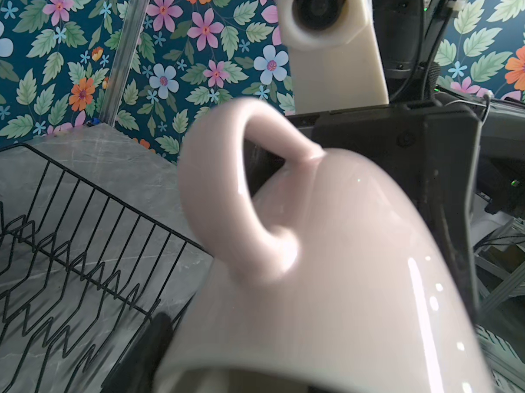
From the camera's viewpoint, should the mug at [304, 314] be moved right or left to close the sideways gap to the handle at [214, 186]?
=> Left.
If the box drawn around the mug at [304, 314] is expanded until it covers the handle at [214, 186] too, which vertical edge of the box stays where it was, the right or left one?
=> Right.
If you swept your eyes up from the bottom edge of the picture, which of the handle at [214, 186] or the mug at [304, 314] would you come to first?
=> The mug.
